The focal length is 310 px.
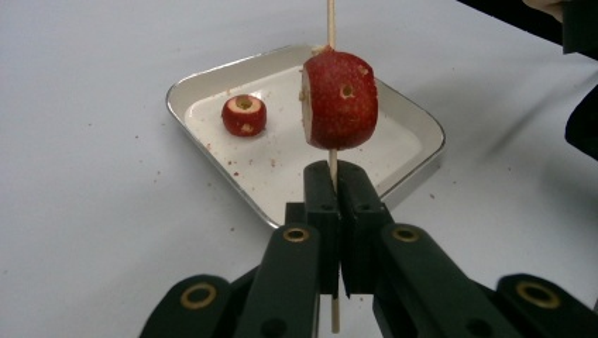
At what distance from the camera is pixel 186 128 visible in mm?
179

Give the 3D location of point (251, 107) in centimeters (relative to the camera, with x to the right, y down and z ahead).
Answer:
(-2.9, -3.9, 19.6)

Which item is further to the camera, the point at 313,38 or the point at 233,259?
the point at 313,38

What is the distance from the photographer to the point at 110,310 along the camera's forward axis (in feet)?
0.42

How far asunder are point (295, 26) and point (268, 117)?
6.40 inches

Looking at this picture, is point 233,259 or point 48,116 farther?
point 48,116

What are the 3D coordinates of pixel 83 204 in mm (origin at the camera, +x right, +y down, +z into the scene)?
(-112, 19, 158)

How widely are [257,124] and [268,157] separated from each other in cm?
2.2

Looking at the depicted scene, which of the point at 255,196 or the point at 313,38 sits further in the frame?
the point at 313,38

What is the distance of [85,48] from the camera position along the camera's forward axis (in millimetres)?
249

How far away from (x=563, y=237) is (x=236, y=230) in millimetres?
201

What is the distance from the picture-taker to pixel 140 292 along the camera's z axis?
0.440 feet

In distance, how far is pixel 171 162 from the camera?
18.5 centimetres

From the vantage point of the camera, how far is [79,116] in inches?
7.82

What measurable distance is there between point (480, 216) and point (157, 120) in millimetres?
220

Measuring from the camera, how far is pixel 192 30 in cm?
29.3

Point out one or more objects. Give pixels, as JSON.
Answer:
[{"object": "thin wooden skewer", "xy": [329, 27]}]

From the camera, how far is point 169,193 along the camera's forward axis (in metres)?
0.17
